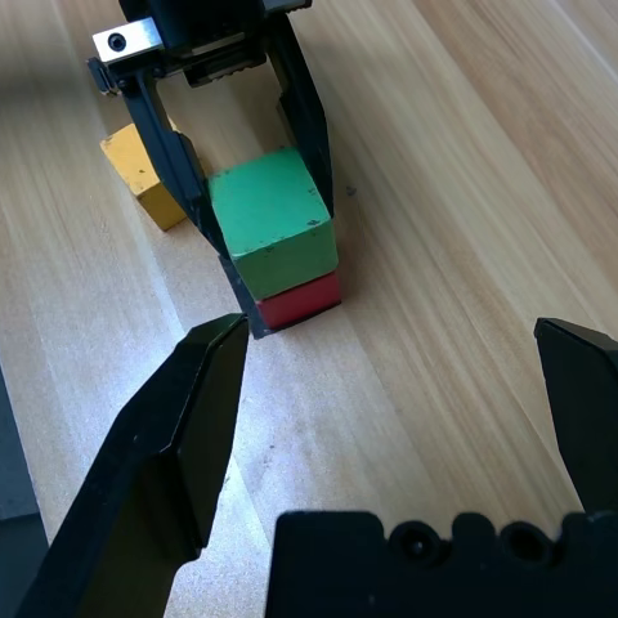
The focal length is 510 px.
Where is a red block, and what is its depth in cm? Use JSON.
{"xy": [299, 299], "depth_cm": 24.2}
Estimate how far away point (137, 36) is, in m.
0.178
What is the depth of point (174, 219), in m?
0.281
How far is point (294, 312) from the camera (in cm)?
25.4
